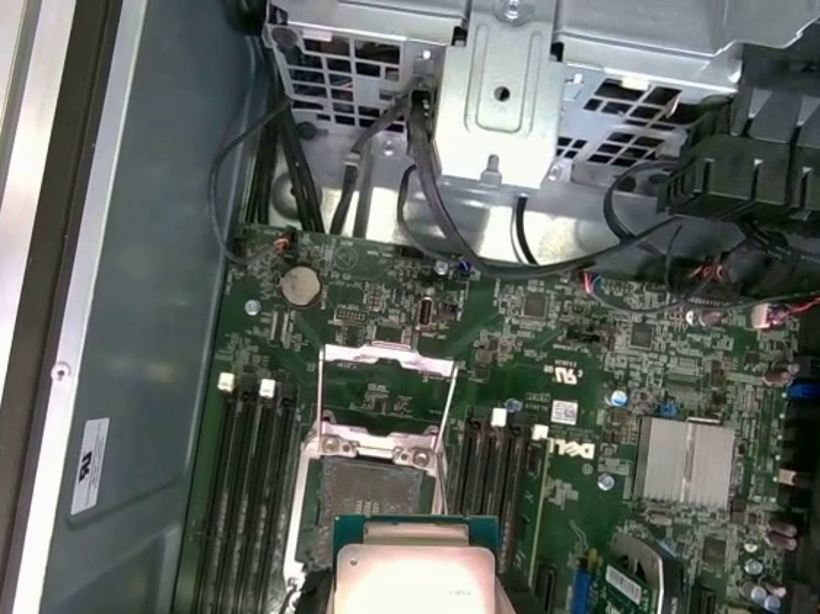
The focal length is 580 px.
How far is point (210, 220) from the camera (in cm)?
27.3
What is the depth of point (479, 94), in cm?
22.6
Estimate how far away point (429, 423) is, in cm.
30.0
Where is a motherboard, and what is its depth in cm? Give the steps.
Pixel: (615, 436)
Edge pixels: (200, 435), (778, 469)
Size in pixels = √((778 - 200)² + (469 - 435)²) = 579 px
Physical size ≈ 30.1 cm
Depth = focal length × physical size / size in pixels = 580 × 30.1 / 579 = 30.2 cm
